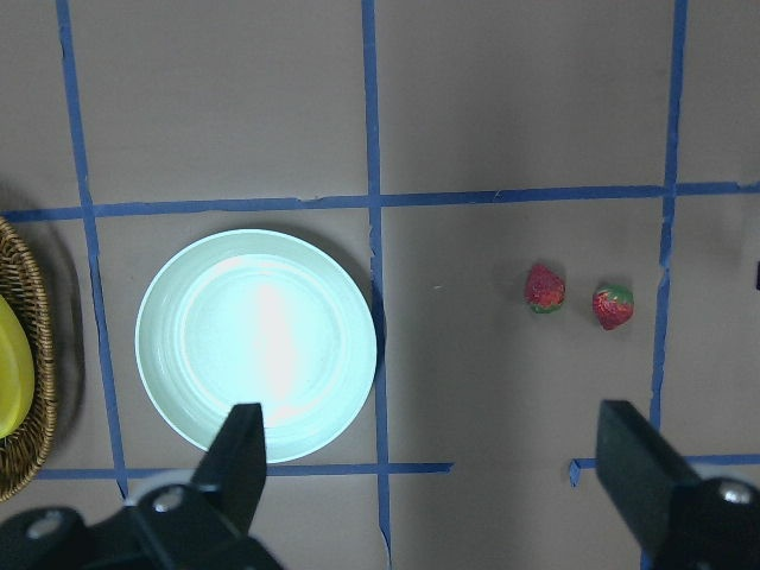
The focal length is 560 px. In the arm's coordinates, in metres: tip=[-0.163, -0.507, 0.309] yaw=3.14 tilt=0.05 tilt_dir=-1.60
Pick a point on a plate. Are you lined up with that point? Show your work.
Plate: at (252, 315)
Where the gripper would land: (411, 273)
Gap right in the picture: about -0.134 m
Gap up in the picture: about -0.033 m
Picture right, in the arm's axes = (cos(yaw), sin(yaw)) = (cos(3.14), sin(3.14)) = (-1.000, 0.002)
Picture up, in the arm's axes = (-sin(yaw), cos(yaw)) = (-0.002, -1.000)
Move = gap right * picture right + gap up * picture up = -0.134 * (-1.000, 0.002) + (-0.033) * (-0.002, -1.000) = (0.134, 0.033) m
New position = tip + move = (-0.163, -0.507) + (0.134, 0.033) = (-0.029, -0.474) m
Distance to move = sqrt(0.134^2 + 0.033^2) = 0.138 m
Lined up (within 0.02 m)? 0.138 >= 0.02, so no
